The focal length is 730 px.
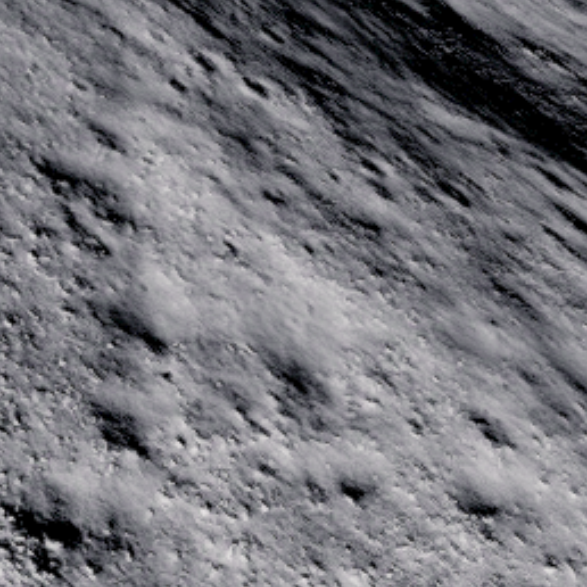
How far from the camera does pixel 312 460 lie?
734cm

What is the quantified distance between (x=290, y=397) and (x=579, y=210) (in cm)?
793

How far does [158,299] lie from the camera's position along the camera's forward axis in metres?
7.96

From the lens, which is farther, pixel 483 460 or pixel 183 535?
pixel 483 460

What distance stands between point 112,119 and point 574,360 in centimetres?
702

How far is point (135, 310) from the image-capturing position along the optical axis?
775 cm

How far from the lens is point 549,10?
81.3ft

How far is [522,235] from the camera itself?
11.7m

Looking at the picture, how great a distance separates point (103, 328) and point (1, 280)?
108 cm

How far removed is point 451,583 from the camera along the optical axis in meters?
7.02

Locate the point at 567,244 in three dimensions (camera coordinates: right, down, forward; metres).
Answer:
(4.60, -0.88, 11.97)

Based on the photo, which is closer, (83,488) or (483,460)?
(83,488)

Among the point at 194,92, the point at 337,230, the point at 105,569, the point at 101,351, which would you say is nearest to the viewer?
the point at 105,569

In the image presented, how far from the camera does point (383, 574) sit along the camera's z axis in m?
6.84

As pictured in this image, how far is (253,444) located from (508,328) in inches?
169

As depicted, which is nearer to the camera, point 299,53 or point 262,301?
point 262,301

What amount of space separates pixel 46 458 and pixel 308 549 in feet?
7.83

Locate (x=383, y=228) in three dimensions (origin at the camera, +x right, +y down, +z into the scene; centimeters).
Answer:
(130, -98, 1032)

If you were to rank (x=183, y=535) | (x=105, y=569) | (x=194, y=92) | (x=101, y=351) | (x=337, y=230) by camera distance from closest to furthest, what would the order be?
(x=105, y=569), (x=183, y=535), (x=101, y=351), (x=337, y=230), (x=194, y=92)

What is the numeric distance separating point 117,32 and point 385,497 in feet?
26.1

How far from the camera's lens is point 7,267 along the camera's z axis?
24.3ft

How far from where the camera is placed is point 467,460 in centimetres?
800

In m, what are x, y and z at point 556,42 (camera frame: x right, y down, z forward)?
(8.35, -8.04, 21.92)
